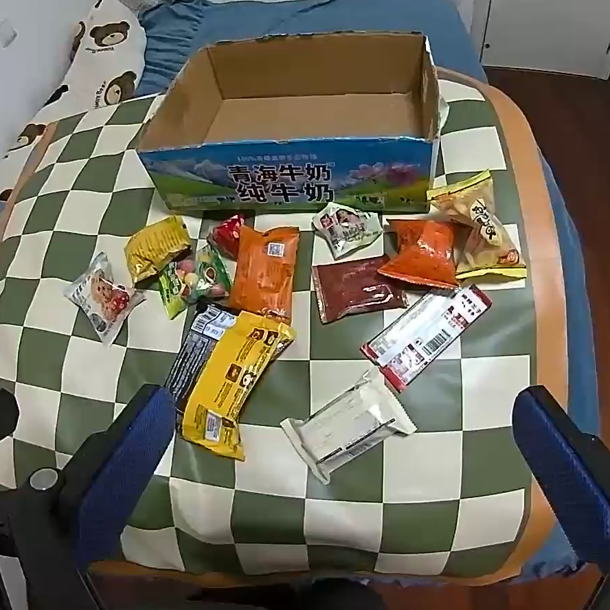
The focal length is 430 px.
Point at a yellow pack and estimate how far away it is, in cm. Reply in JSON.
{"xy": [255, 340], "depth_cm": 42.9}
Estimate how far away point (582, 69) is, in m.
1.83
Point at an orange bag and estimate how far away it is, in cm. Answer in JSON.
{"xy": [266, 256], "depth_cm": 46.0}
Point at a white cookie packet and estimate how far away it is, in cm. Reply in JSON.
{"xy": [362, 418], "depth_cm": 39.7}
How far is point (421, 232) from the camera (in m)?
0.44
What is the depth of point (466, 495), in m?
0.37
